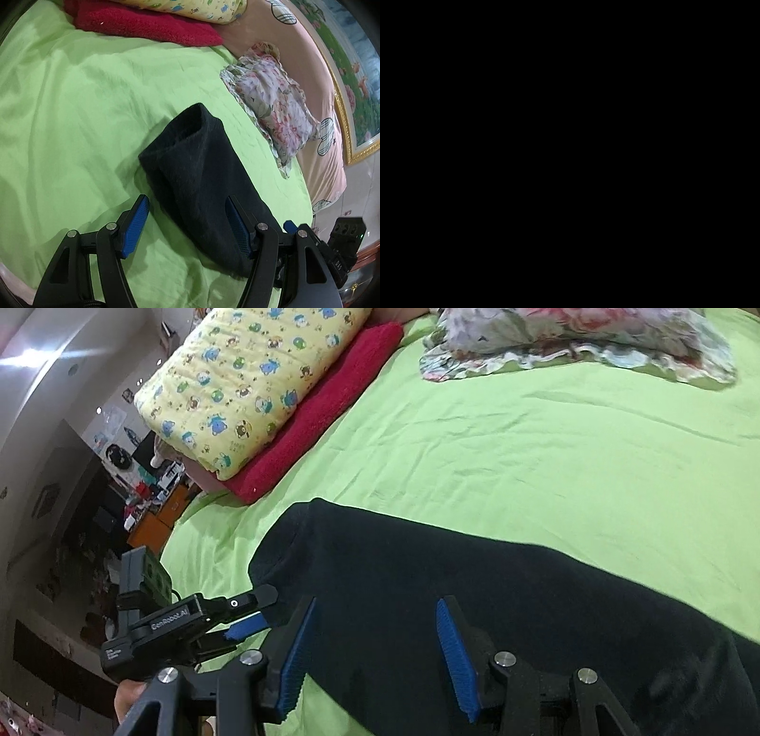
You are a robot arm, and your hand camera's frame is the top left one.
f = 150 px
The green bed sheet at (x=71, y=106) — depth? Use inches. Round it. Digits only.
4

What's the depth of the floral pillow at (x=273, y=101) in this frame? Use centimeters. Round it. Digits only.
39

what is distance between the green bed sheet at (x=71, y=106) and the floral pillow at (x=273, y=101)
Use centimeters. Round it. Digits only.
50

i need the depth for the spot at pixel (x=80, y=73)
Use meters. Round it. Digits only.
0.11

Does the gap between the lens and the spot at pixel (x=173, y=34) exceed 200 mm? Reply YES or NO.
YES

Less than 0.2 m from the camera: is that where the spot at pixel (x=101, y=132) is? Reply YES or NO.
YES

